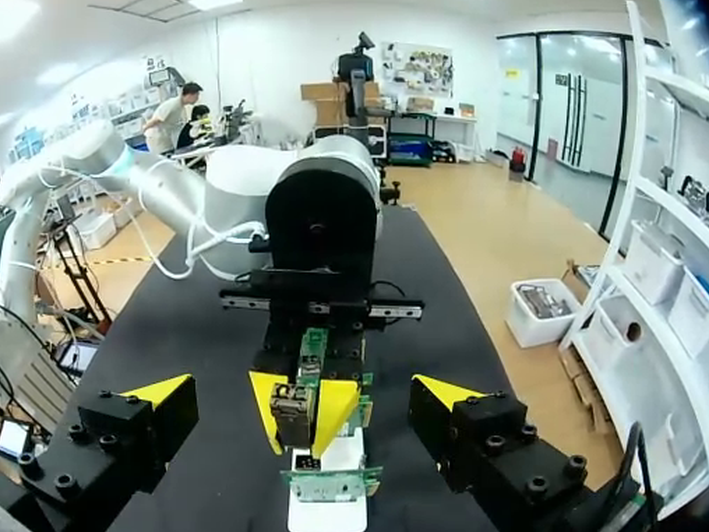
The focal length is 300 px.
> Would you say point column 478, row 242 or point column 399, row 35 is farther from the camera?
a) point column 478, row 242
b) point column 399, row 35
b) point column 399, row 35
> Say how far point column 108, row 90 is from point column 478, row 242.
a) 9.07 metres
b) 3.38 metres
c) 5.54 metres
c) 5.54 metres
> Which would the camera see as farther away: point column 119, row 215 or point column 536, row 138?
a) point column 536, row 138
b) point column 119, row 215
a) point column 536, row 138
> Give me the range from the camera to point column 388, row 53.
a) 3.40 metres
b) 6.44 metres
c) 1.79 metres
a) 3.40 metres
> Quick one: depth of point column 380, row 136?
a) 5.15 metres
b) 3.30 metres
b) 3.30 metres
